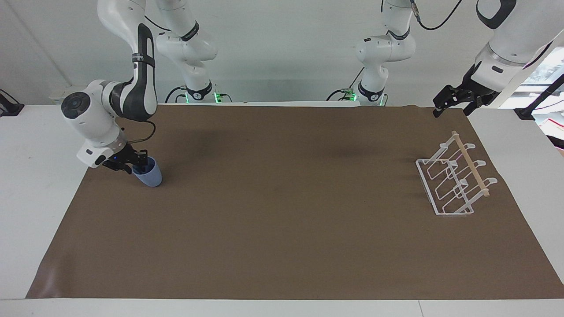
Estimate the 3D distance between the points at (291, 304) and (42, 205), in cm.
90.4
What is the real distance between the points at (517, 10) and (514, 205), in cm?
76.5
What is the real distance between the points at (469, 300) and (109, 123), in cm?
112.1
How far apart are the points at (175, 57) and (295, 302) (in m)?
1.015
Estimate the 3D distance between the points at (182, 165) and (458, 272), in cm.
100.7
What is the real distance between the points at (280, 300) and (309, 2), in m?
1.444
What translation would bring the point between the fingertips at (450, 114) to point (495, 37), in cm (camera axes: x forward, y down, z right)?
-19.3, -12.8, -2.8
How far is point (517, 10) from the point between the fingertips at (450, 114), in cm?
29.3
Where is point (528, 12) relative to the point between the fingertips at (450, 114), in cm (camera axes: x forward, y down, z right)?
-26.8, -13.8, -2.7
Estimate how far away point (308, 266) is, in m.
0.839
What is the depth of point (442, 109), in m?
0.706
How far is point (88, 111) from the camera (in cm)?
64.5
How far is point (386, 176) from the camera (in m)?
1.025
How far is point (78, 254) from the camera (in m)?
0.847
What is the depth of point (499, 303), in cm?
79.0
